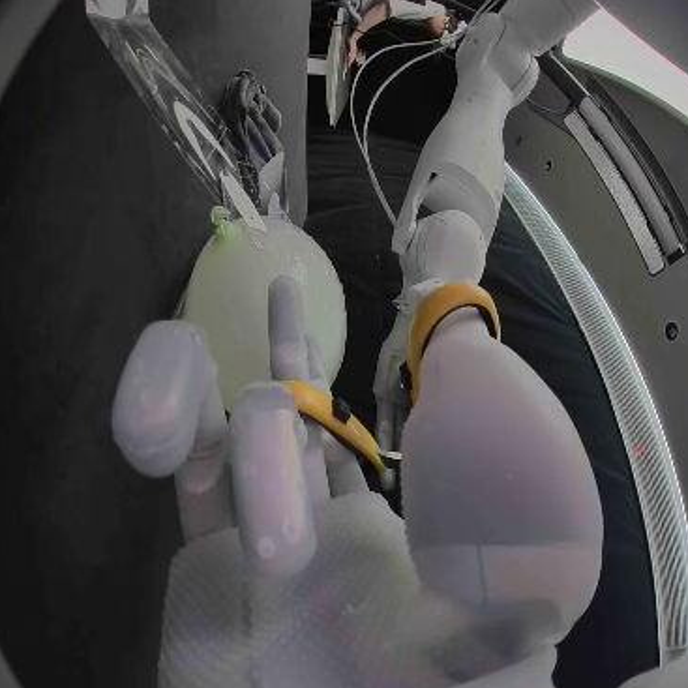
The photo places point column 520, row 323 at a depth of 42.9 inches.
In this image, the depth of point column 542, row 342 is roughly 41.2 inches.
Depth comparison of point column 565, row 276 and point column 531, row 330: the farther is point column 565, row 276.
Given point column 299, row 270 and point column 315, row 152, the farther one from the lens is point column 315, row 152.
Point column 548, row 265 appears at a camera distance of 55.8 inches.
Measured in 3D, the distance from point column 315, row 152 to point column 548, row 265 is 75.7 inches.
The 3D distance between point column 520, row 323 and point column 299, row 270 comes to 50.8 inches.
